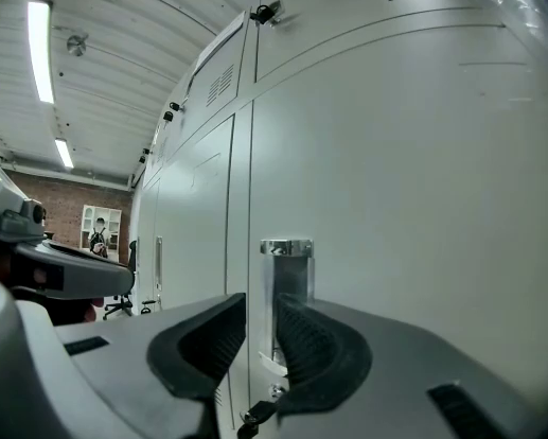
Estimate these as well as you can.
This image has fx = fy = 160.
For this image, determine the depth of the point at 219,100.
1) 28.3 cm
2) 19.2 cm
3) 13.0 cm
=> 2
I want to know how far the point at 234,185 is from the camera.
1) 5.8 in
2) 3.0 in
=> 1
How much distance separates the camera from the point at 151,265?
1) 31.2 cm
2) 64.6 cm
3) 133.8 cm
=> 1
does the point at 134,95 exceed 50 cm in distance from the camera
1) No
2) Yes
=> 2
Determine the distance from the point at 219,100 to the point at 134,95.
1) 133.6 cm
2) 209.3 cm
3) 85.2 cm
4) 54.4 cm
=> 2
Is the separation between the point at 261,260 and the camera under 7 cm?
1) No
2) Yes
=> 1
